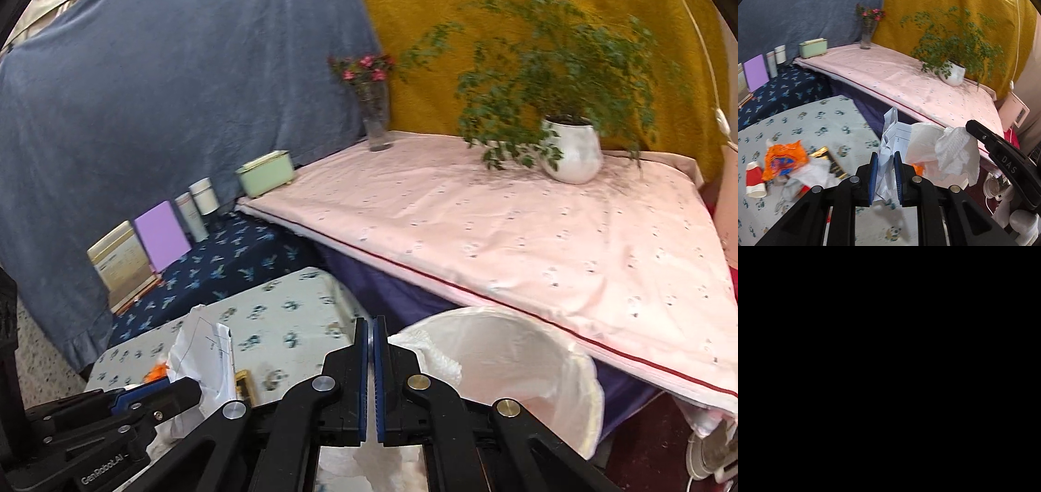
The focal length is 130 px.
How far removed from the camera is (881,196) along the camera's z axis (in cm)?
12.9

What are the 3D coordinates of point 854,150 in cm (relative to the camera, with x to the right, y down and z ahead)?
(-8.8, 7.0, 30.4)

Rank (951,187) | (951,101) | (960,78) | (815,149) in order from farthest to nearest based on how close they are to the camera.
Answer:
(960,78), (951,101), (815,149), (951,187)

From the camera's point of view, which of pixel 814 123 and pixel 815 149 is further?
pixel 814 123

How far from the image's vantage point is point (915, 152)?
48.8cm

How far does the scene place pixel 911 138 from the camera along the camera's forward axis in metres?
0.43

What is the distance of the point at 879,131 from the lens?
80.6 centimetres

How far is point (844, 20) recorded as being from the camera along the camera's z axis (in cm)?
75.6

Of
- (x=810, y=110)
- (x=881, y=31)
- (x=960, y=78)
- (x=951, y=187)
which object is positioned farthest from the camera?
(x=881, y=31)

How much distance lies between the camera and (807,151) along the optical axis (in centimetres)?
26.7

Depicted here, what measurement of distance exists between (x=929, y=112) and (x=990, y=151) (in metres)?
0.33

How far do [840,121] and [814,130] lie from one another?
88 millimetres

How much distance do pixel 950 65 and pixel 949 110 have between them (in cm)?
30.8

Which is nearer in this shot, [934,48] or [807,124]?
[807,124]

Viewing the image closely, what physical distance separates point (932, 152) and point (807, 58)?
0.91 metres

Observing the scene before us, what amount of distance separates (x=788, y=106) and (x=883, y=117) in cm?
55.1

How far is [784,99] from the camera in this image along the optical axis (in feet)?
1.53

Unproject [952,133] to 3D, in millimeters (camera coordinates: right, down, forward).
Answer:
(94, 16, 172)

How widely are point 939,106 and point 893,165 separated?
411 mm

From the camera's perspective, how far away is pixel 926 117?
0.42 meters

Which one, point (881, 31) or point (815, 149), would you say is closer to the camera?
point (815, 149)

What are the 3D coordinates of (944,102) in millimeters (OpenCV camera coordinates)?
(238, -88, 504)

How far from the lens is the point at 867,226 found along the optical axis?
0.18 metres
